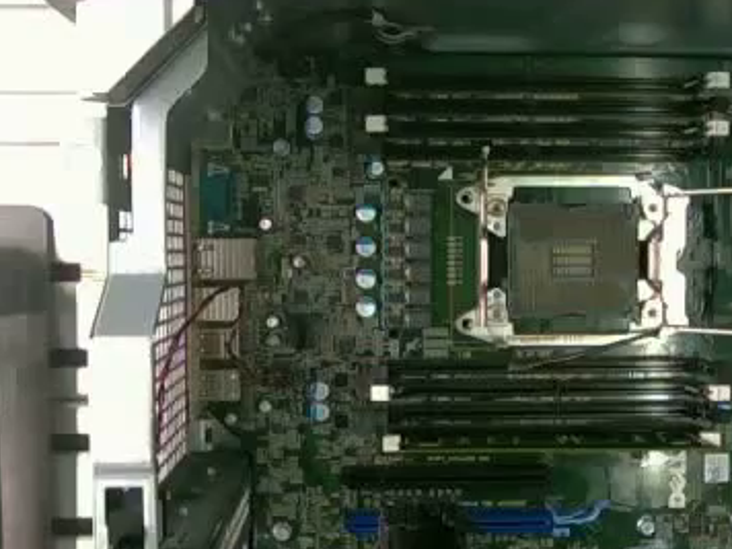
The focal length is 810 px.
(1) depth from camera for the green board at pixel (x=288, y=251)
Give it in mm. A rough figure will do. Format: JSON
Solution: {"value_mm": 358}
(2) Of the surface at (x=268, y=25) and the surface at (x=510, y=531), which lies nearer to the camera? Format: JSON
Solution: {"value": "surface at (x=268, y=25)"}
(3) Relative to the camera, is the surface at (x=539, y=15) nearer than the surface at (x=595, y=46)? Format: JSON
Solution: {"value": true}
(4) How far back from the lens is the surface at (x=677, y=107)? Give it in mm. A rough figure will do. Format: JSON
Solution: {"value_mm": 354}
